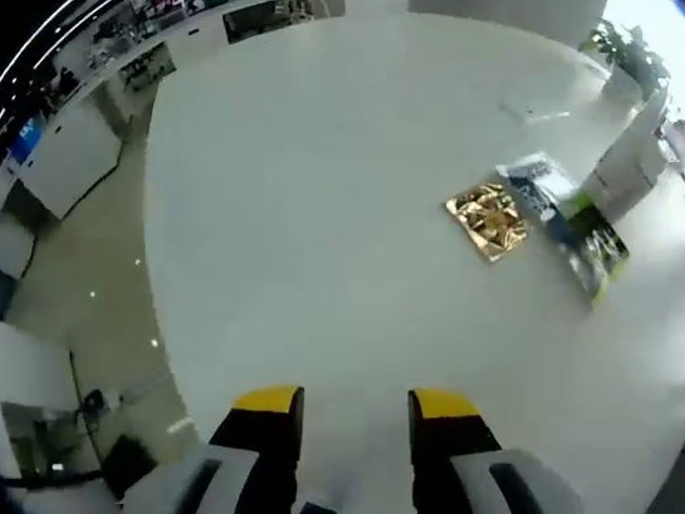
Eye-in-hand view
The z-distance from the camera to the white round table @ [321, 180] is 21.9 cm.
From the lens, the gold foil sachet @ [488, 220] is about 19.1 cm away.
Of the pair the spot at [434, 265] and the spot at [218, 130], the one farther out is the spot at [218, 130].
The spot at [524, 123] appears at a camera distance of 24.9 cm.
The white round table @ [321, 180] and the spot at [372, 485] sit about 23.4 cm from each other.
